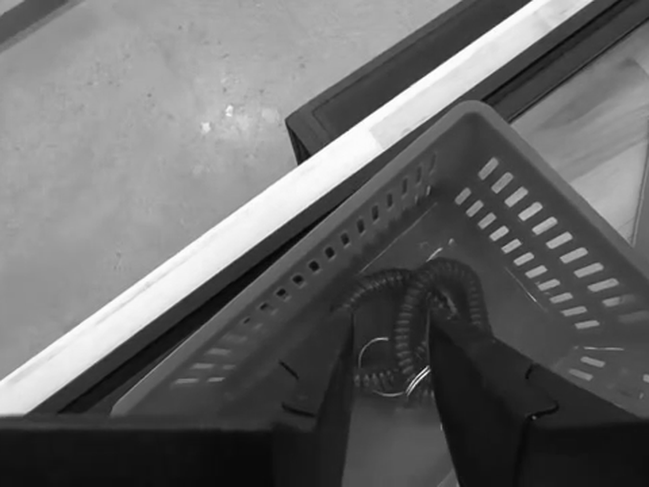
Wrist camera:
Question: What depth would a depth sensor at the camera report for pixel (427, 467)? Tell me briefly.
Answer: 16.8 centimeters or so.

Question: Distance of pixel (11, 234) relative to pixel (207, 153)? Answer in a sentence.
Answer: It comes to 50.3 centimeters.

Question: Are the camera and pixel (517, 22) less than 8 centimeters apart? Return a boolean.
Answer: False

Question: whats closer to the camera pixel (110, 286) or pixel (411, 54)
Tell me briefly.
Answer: pixel (411, 54)

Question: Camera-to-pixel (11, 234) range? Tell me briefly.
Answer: 108.9 centimeters.

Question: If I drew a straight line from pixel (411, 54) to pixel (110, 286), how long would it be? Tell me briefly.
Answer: Just about 84.9 centimeters.

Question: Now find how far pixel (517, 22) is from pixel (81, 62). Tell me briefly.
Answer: Approximately 125.5 centimeters.

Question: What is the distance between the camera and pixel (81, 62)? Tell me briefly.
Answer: Maybe 116.5 centimeters.

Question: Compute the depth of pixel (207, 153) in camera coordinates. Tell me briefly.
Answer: 108.7 centimeters, roughly.

